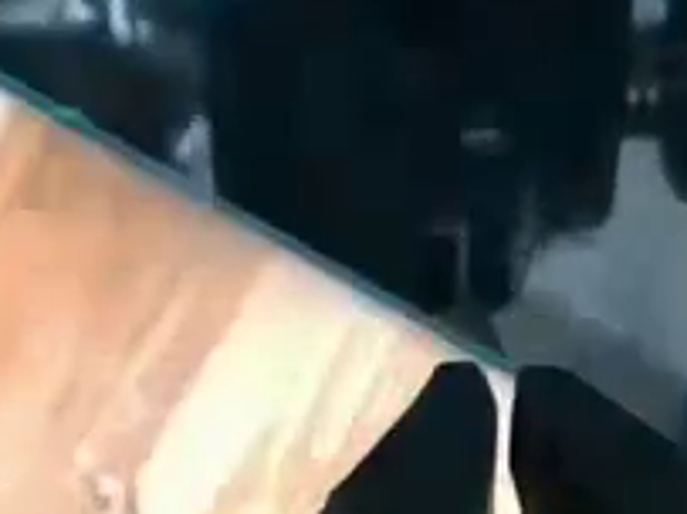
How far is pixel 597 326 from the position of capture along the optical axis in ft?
0.46

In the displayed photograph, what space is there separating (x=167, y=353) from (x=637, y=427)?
0.242 ft

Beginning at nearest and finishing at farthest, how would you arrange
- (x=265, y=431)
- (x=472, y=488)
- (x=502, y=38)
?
(x=472, y=488)
(x=502, y=38)
(x=265, y=431)

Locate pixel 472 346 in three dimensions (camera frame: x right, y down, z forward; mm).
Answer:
(17, 12, 141)

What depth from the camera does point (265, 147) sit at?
0.13 metres

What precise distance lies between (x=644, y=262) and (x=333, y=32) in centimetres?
4.8

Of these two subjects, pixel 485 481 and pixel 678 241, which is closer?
pixel 485 481

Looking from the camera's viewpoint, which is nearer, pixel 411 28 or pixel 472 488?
pixel 472 488

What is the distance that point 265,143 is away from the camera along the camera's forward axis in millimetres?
133

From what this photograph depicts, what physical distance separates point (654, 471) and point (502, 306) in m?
0.06

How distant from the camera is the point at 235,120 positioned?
5.19 inches

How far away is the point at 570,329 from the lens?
140mm

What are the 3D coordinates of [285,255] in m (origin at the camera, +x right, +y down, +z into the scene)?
(-0.007, 0.000, 0.138)

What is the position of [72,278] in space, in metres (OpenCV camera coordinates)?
(-0.034, 0.003, 0.142)

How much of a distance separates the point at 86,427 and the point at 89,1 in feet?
0.19

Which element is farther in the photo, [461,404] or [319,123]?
[319,123]

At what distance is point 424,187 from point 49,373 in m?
0.06

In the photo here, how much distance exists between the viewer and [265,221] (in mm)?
137

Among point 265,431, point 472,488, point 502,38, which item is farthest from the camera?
point 265,431

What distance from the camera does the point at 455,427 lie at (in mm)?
88

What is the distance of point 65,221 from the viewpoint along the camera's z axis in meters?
0.14

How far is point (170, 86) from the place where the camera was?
0.429 ft
